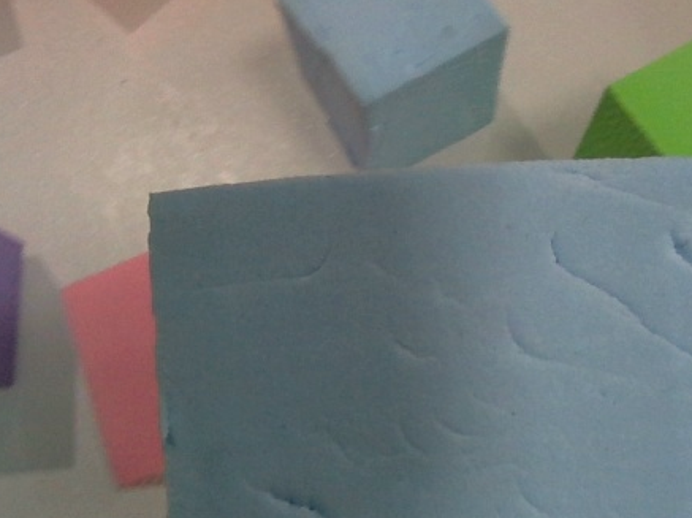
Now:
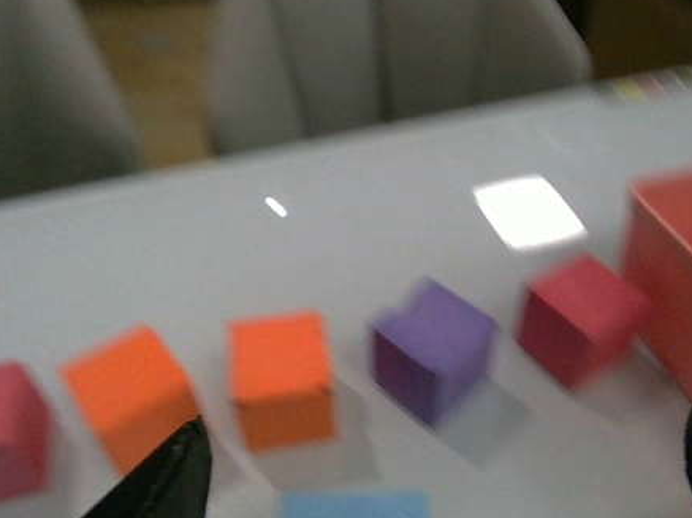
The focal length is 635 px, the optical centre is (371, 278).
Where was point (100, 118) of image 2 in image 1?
out of view
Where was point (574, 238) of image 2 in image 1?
out of view
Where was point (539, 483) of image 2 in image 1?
out of view
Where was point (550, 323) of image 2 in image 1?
out of view
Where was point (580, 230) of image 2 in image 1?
out of view
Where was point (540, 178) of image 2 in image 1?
out of view
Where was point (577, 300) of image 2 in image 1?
out of view
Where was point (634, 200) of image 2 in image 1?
out of view
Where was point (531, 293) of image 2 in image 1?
out of view
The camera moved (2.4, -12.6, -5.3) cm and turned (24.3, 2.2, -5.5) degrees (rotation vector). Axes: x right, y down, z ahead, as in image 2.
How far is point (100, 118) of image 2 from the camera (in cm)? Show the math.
Same point in image 1: out of view, so can't triangulate
Depth by eye ≈ 64.4 cm
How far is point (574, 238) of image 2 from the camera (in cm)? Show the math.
Same point in image 1: out of view, so can't triangulate
Depth by eye ≈ 51.9 cm
